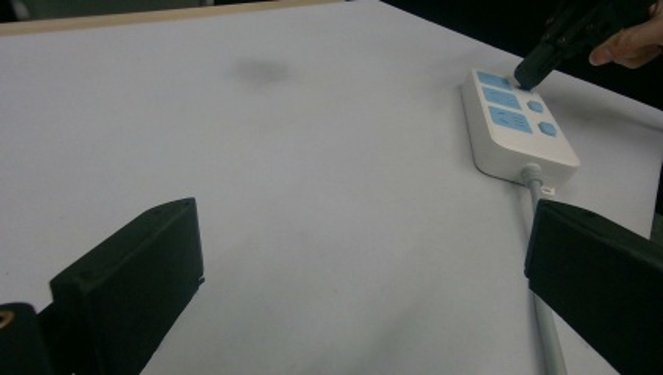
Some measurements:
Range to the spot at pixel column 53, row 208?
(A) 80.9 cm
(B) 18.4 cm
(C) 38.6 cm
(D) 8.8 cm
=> (B) 18.4 cm
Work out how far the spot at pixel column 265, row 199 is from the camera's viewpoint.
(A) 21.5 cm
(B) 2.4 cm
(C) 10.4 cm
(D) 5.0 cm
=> (A) 21.5 cm
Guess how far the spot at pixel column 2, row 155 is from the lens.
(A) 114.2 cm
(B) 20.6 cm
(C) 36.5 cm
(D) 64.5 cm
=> (B) 20.6 cm
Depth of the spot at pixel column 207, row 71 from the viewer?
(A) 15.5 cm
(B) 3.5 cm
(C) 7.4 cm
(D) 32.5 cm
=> (D) 32.5 cm
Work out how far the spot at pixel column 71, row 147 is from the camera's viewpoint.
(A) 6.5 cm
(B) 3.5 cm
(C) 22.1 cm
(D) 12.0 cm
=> (C) 22.1 cm
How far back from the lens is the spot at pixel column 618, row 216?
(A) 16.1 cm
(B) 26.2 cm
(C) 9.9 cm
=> (B) 26.2 cm
